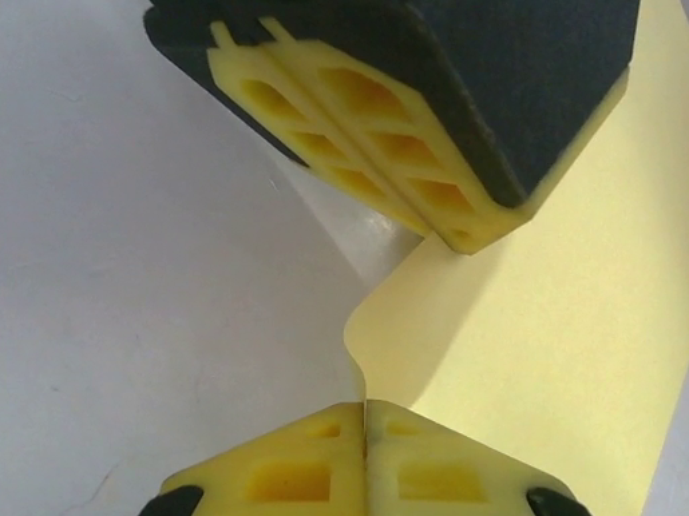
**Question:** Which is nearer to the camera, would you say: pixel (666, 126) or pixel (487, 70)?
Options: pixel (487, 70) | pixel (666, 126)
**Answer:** pixel (487, 70)

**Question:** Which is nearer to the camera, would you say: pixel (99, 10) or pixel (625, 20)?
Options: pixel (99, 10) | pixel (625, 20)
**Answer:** pixel (625, 20)

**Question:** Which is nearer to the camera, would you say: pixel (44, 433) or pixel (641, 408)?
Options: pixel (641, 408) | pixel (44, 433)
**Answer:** pixel (44, 433)

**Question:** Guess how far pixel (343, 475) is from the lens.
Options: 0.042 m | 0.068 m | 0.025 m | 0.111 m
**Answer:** 0.068 m

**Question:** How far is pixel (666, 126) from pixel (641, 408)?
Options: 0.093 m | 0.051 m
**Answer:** 0.093 m

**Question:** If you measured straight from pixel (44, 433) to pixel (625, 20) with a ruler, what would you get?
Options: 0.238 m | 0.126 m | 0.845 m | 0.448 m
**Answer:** 0.126 m

